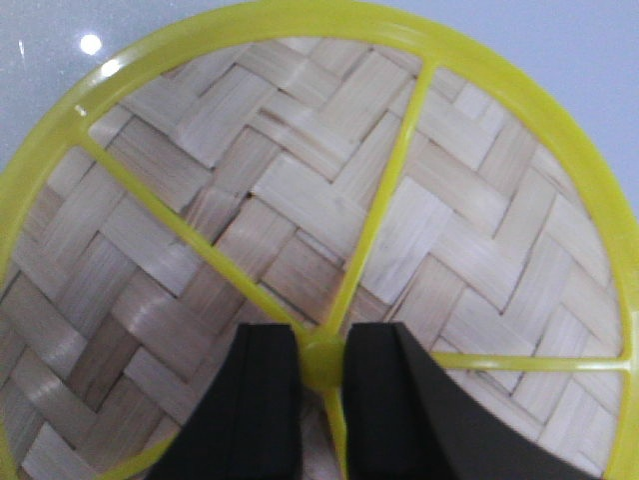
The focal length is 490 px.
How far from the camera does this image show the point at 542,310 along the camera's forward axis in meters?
0.147

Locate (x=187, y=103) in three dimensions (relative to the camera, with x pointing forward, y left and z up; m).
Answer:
(0.151, 0.039, 0.038)

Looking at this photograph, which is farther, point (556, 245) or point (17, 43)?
point (17, 43)

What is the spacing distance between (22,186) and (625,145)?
0.683 ft

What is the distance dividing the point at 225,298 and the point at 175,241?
0.071ft

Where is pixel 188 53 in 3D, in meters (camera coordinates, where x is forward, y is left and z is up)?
(0.156, 0.040, 0.055)

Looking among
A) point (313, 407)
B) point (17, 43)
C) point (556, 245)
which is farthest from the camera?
point (17, 43)

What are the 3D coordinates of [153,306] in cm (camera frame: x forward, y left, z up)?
(13.6, 4.5, -2.1)

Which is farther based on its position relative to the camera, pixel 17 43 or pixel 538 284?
pixel 17 43

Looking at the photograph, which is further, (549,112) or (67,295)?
(549,112)

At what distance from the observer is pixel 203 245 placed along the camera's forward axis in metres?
0.137

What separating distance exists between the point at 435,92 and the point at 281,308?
0.083 meters

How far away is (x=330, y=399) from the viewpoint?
130mm

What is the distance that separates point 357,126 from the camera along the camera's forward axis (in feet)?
0.489

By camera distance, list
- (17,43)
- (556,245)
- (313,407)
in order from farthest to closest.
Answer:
(17,43) → (556,245) → (313,407)

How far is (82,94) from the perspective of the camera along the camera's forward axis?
6.05 inches

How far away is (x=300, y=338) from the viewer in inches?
5.06

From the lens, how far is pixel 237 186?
5.55 inches

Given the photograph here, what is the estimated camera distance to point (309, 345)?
4.99 inches

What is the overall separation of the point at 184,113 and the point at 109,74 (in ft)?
0.093

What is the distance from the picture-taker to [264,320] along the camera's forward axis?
0.434ft

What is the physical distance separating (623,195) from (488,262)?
0.191 feet

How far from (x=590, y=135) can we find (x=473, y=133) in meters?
0.061
